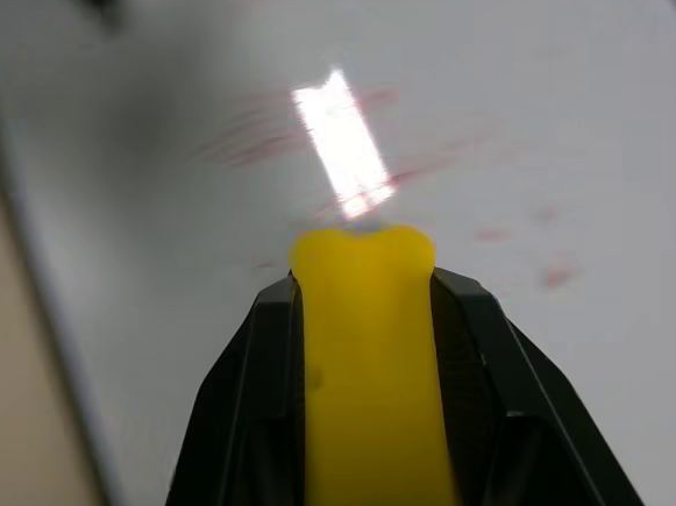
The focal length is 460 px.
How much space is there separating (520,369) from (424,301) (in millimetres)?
29

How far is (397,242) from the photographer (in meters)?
0.096

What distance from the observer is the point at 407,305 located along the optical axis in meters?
0.093

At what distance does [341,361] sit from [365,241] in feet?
0.083

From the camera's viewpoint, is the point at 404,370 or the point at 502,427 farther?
the point at 404,370

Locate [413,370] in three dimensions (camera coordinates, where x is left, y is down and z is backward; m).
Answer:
(-0.014, 0.022, -0.086)

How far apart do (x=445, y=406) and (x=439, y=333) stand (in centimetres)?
1.3

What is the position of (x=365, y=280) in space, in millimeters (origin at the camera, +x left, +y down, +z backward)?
(-6, 6, -93)

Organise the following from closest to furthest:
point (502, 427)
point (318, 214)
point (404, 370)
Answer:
point (502, 427), point (404, 370), point (318, 214)

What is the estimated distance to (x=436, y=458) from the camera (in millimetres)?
78

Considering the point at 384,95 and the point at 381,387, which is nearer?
the point at 381,387

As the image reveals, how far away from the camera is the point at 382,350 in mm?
87

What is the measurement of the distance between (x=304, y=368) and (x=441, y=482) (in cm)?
3.0

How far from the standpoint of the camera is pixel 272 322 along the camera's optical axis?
0.074 meters

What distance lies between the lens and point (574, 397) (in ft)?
0.215

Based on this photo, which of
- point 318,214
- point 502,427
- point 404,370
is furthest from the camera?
point 318,214

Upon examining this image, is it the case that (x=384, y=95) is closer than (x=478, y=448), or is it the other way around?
(x=478, y=448)

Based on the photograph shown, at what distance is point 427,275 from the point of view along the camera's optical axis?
9.5 centimetres

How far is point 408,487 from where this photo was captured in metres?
0.076

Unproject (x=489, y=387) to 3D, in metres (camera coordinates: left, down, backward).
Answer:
(-0.021, 0.019, -0.065)

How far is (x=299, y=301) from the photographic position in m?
0.087
